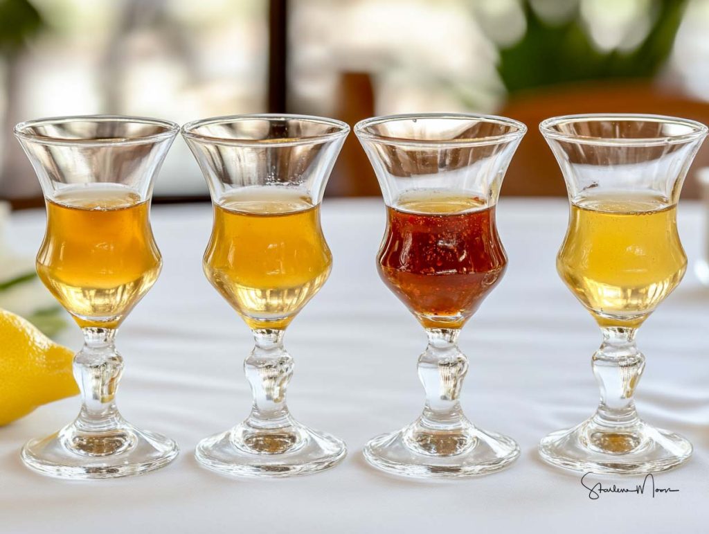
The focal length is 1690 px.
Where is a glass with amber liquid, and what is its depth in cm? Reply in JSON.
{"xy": [97, 277], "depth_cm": 60.8}
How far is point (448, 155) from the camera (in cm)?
59.1
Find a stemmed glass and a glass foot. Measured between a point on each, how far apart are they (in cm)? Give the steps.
Stemmed glass: at (440, 270), depth ≈ 60.4 cm
Glass foot: at (99, 453), depth ≈ 61.5 cm
Gap across the image ≈ 14.0 cm
Depth gap = 61.5 - 60.4 = 1.1 cm
Straight-line distance = √(gap across the image² + depth gap²) = √(14.0² + 1.1²) = 14.0 cm
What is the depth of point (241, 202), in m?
0.608
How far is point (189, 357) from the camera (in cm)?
71.8
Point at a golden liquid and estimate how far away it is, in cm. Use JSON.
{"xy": [98, 254], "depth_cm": 60.6}
